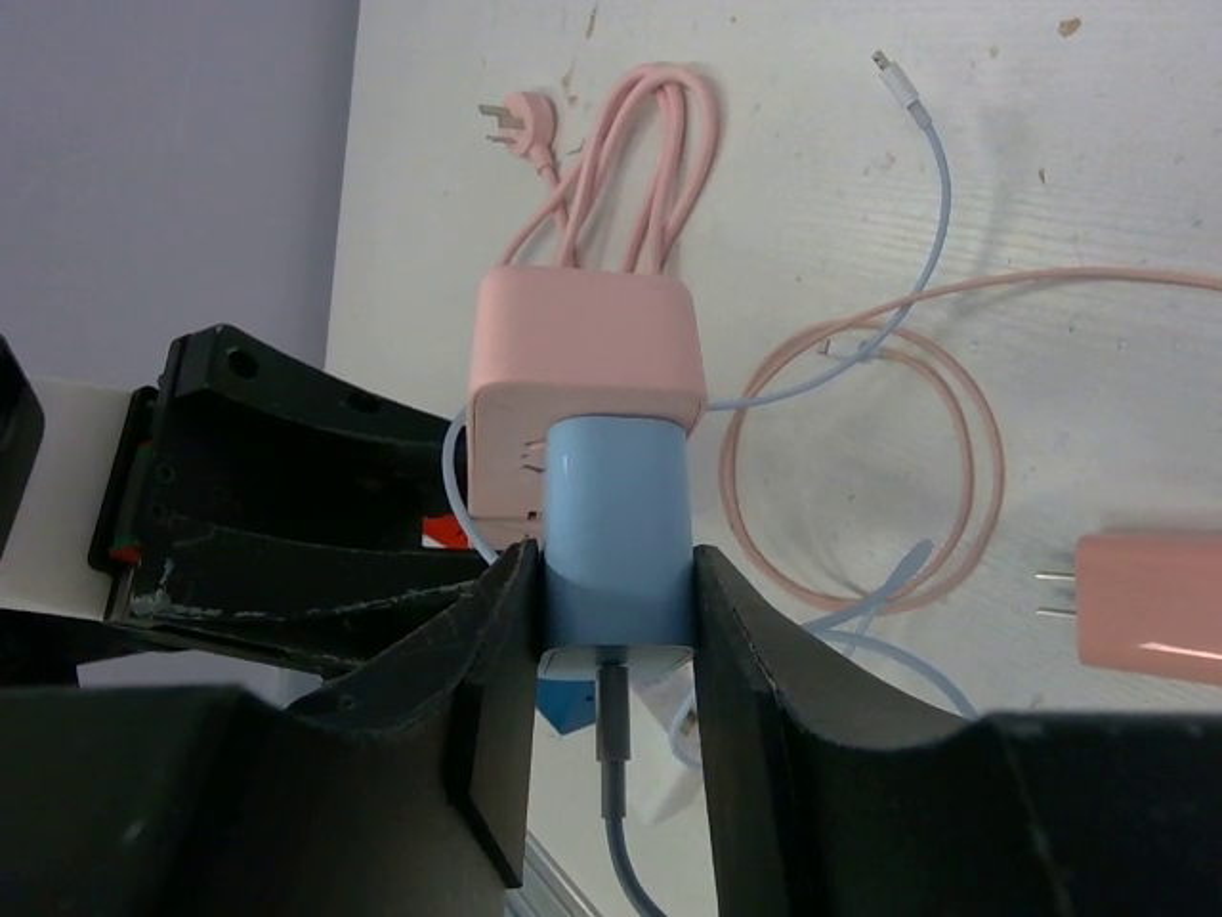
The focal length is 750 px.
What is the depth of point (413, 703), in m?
0.073
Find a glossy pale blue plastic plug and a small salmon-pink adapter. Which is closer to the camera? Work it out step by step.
Glossy pale blue plastic plug: pixel (611, 526), depth ~ 13.1 cm
Small salmon-pink adapter: pixel (1146, 602), depth ~ 22.0 cm
Compare the depths: 13.1 < 22.0
Closer to the camera: glossy pale blue plastic plug
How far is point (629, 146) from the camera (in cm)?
39.6
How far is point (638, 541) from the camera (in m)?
0.130
